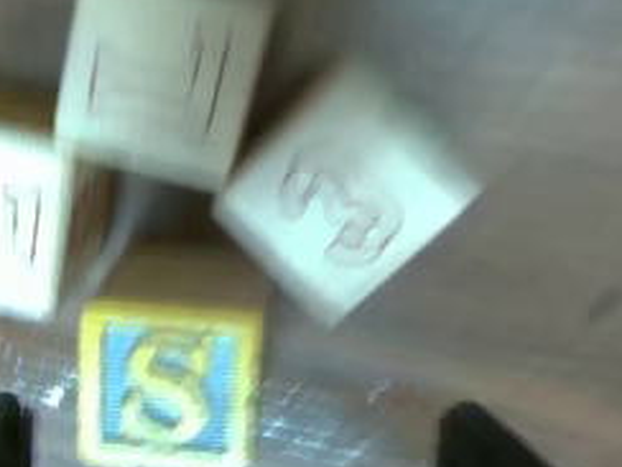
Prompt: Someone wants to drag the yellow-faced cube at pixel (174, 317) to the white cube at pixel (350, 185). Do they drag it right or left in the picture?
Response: Right

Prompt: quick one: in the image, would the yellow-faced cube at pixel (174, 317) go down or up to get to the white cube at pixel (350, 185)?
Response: Up

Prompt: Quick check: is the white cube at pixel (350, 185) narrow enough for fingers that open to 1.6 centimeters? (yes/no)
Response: No

